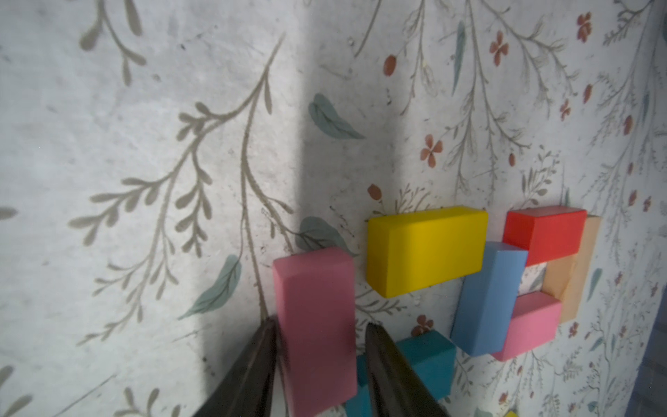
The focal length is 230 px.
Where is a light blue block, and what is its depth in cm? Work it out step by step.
Location: (490, 290)
Endpoints: (461, 292), (513, 306)
Size in pixels = √((513 − 461)² + (306 − 292)²) = 54 px
Physical size ≈ 3.1 cm
Distance from the camera = focal length × physical size ÷ size in pixels = 230 × 3.1 ÷ 54 = 13.2 cm
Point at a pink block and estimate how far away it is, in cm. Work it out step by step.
Location: (313, 278)
Endpoints: (280, 335), (354, 329)
Size in pixels = √((354 − 280)² + (335 − 329)²) = 74 px
Physical size ≈ 2.9 cm
Distance from the camera = focal length × physical size ÷ size in pixels = 230 × 2.9 ÷ 74 = 9.0 cm
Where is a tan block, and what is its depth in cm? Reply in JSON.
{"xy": [566, 274], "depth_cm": 16.6}
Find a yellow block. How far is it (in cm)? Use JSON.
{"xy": [425, 246], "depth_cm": 10.1}
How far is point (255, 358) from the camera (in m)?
0.073
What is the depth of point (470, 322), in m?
0.135
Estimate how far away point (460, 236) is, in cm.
10.9
